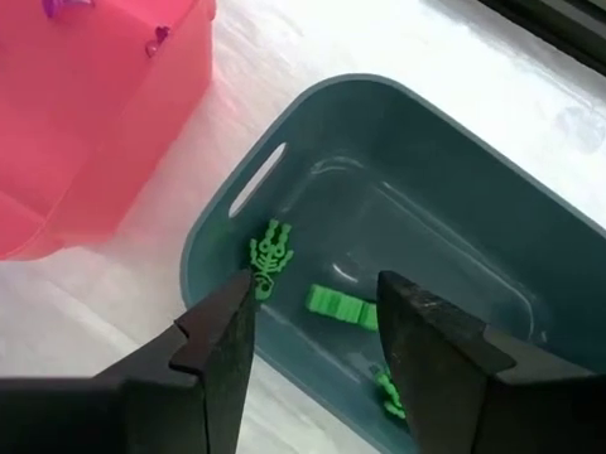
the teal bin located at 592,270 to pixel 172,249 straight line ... 7 inches.
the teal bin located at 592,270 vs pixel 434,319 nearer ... Pixel 434,319.
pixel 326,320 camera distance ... 7 inches.
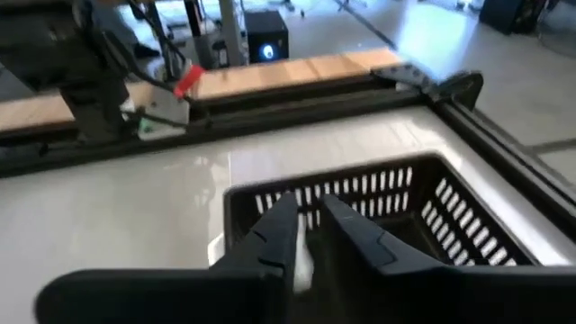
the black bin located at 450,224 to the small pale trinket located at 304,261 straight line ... 4 inches.
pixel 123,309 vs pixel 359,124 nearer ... Pixel 123,309.
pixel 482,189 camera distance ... 10 inches.
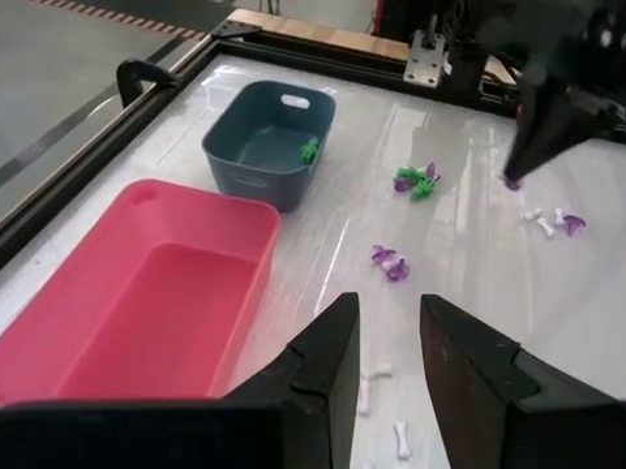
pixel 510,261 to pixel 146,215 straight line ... 13 inches.
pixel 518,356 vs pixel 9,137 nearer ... Pixel 518,356.
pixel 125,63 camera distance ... 21 inches.
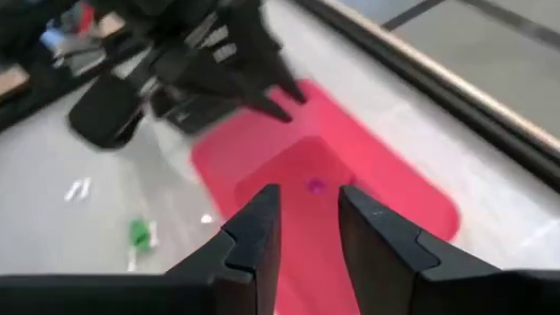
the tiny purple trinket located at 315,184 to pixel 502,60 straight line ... 56 inches.
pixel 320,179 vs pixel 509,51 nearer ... Pixel 320,179.
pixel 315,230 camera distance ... 12 inches.
